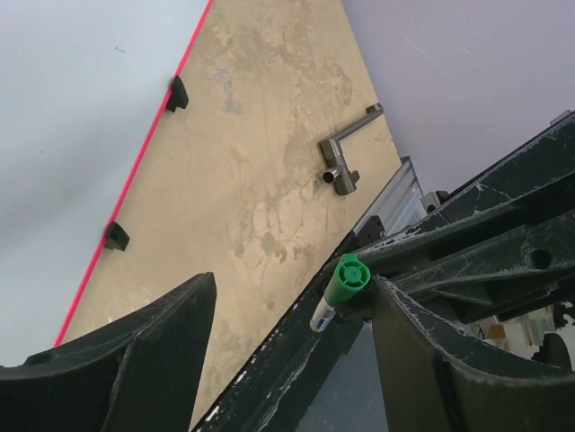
> What's farther from the viewpoint: pixel (x=347, y=87) or pixel (x=290, y=376)?
pixel (x=347, y=87)
> Relative to the camera, is pixel (x=281, y=87) nearer than pixel (x=472, y=355)? Write 1 for yes and 0 for no.
0
> Pick the farther one: pixel (x=386, y=192) or pixel (x=252, y=175).
pixel (x=386, y=192)
> Pixel (x=469, y=82) is how far from the camera in centimeters?
64.7 cm
> How far is pixel (x=386, y=192) from pixel (x=252, y=175) in centimeters?
32.4 cm
